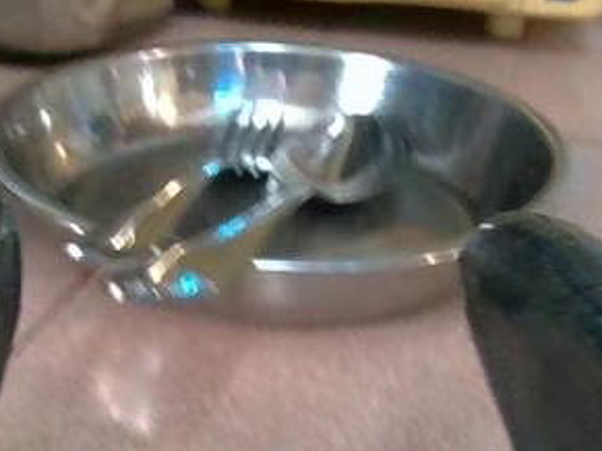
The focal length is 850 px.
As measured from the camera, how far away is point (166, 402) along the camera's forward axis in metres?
0.177

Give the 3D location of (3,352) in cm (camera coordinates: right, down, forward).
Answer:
(-3.4, 1.4, 9.1)

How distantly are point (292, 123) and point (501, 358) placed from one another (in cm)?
20.7

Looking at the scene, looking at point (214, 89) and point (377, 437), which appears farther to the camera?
point (214, 89)

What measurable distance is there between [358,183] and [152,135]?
0.074 m

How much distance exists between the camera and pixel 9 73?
357 millimetres

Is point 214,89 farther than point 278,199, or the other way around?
point 214,89

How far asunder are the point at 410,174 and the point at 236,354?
4.21 inches

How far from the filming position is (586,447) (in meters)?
0.079

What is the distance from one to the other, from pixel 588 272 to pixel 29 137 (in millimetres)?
198

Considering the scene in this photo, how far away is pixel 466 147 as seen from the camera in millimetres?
279

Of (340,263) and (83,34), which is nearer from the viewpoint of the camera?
(340,263)

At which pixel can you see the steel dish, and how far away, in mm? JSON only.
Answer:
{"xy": [418, 212], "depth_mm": 255}

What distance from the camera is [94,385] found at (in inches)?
7.08

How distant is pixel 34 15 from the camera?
347 mm

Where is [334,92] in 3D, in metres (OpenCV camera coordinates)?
(0.011, -0.049, 0.308)

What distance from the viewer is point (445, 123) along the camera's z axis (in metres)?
0.293

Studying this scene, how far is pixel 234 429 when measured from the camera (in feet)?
0.564
